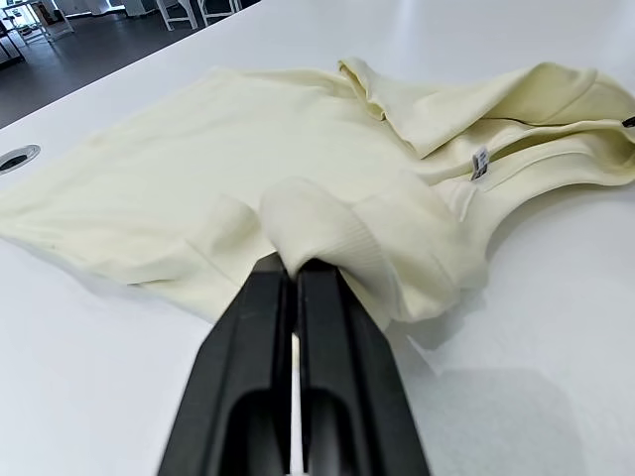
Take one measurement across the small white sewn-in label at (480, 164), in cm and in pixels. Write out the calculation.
Actual size ≈ 1.9 cm
Edge pixels: (479, 176), (482, 147)
Size in the image = √((482 - 479)² + (176 - 147)²) = 29 px
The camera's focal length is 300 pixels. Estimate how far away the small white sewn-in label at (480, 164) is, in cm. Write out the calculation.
Depth = focal length × actual size / size in the image = 300 × 1.9 / 29 = 19.7 cm
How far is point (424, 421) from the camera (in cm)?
12.1
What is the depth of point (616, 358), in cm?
12.7
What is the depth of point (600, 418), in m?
0.113
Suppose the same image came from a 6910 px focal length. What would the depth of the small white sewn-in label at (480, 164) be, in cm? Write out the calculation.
Depth = focal length × actual size / size in the image = 6910 × 1.9 / 29 = 452.7 cm
